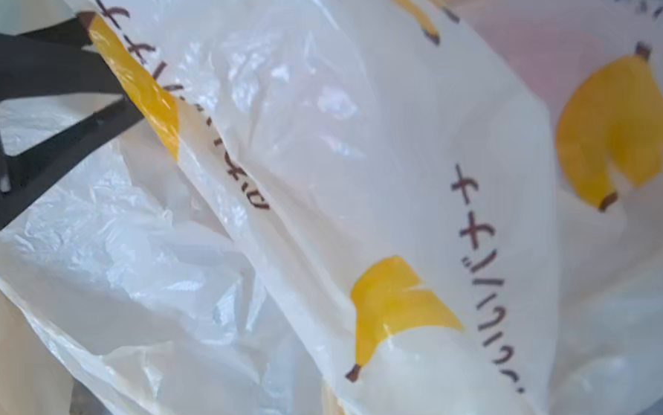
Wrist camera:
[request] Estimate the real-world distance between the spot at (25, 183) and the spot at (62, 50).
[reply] 1.7 inches
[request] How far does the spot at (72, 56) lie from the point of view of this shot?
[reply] 5.4 inches
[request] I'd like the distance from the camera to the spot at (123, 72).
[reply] 5.1 inches
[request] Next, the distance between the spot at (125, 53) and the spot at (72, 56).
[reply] 0.9 inches
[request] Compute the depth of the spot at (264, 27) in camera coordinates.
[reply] 5.1 inches
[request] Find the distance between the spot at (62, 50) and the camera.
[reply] 5.3 inches
